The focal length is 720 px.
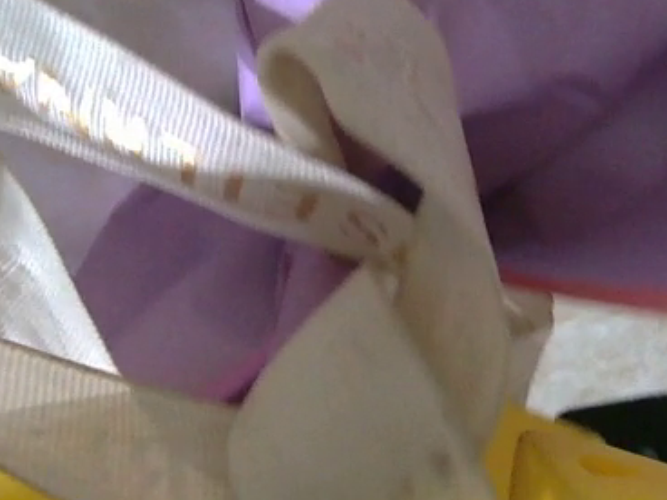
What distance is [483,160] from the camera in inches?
3.90

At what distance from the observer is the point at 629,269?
0.08 metres

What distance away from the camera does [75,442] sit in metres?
0.07

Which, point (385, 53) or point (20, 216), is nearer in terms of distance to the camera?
point (385, 53)

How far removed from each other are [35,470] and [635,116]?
77 mm

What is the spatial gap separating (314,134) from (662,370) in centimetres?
45.2

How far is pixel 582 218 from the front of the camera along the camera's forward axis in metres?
0.09

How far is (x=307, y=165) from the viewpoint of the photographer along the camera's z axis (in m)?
0.08

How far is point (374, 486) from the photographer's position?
0.07 meters

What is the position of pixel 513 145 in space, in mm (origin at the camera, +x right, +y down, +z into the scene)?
(24, -14, 95)

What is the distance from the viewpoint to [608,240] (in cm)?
8.6

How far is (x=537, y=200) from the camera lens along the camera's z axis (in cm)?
9.8

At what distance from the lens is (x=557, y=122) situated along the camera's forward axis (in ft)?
0.30

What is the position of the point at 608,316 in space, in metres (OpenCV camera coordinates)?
(0.130, 0.031, 0.341)

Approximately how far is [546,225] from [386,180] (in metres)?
0.03

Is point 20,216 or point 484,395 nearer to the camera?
point 484,395

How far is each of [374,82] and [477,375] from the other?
0.103 feet

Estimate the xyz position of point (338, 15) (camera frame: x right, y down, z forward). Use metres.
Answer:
(0.001, -0.026, 0.077)

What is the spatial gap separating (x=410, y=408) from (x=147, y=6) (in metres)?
0.08

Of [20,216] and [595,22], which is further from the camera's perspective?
[20,216]
